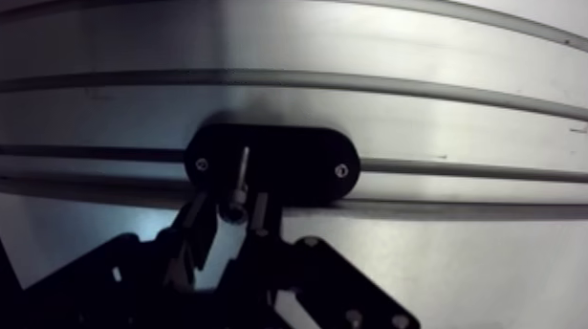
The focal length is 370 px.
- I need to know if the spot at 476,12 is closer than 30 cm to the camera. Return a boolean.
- true
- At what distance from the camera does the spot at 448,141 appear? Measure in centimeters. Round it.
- Roughly 21 cm from the viewpoint.
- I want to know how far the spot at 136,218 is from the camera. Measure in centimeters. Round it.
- Its depth is about 23 cm.
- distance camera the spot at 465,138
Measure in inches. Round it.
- Approximately 8 in.
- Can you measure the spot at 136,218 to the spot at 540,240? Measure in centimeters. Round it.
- roughly 30 cm
